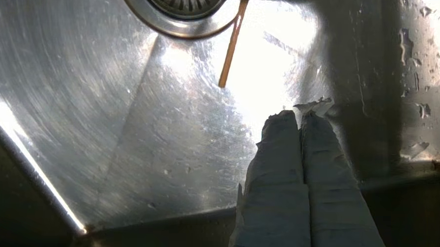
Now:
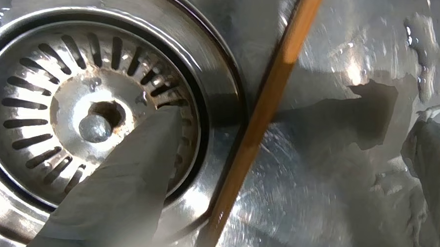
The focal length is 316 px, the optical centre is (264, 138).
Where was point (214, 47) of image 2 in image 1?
out of view
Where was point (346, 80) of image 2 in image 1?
out of view
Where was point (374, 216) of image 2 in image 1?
[323, 22]
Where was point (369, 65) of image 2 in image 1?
out of view
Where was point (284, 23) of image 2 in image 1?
out of view
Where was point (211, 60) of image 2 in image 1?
out of view
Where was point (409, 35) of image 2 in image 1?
out of view
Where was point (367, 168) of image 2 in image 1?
out of view
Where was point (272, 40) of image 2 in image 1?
out of view
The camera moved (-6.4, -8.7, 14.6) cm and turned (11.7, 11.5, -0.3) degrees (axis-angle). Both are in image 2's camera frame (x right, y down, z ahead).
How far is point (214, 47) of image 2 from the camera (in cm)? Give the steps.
Match in image 1: out of view, so can't triangulate
Depth by eye ≈ 13.2 cm
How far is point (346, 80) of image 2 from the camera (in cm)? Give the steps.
Match in image 1: out of view, so can't triangulate
Depth by eye ≈ 14.4 cm
